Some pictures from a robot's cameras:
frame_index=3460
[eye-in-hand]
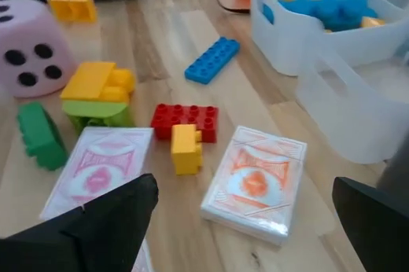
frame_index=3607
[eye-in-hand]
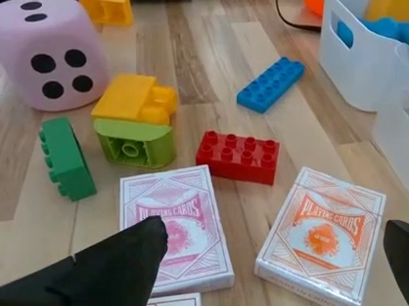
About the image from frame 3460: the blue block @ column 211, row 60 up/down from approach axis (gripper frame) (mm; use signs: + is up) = +39
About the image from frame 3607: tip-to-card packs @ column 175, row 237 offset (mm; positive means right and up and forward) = (-56, -52, +80)
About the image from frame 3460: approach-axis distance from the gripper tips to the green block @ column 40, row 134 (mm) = 110
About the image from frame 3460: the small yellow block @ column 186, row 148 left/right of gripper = left
